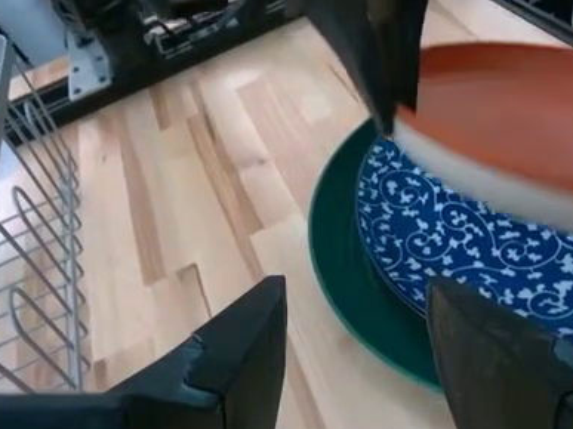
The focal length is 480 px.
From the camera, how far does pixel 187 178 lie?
0.435 meters

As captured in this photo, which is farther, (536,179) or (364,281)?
(364,281)

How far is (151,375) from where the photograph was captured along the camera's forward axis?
0.064 m

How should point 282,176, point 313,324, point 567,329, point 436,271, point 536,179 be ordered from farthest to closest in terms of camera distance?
point 282,176 > point 313,324 > point 436,271 > point 567,329 > point 536,179

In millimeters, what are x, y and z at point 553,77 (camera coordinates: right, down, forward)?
(155, -80, 268)

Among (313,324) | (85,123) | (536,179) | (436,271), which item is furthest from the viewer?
(85,123)

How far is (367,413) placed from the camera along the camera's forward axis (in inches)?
10.31

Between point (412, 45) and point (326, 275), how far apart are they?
13.6cm

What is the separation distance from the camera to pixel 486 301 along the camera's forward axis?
0.089m

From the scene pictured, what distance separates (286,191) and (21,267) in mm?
235

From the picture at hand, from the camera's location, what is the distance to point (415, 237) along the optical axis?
0.915 feet

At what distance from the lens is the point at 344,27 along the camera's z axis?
0.654 feet

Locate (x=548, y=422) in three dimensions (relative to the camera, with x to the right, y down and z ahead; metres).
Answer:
(0.034, 0.027, 0.059)

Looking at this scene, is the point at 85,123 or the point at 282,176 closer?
the point at 282,176

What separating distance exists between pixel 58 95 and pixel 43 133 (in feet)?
0.193

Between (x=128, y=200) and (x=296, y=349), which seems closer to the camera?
(x=296, y=349)

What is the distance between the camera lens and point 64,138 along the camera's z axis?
21.09 inches

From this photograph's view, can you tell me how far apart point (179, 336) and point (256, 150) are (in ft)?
0.586

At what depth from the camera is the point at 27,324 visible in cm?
37.6

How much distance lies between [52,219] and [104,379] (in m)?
0.180

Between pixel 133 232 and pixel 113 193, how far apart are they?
6.3 centimetres

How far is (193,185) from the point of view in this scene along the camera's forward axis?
1.398 ft

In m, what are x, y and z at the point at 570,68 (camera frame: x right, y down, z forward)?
(0.164, -0.084, 0.266)
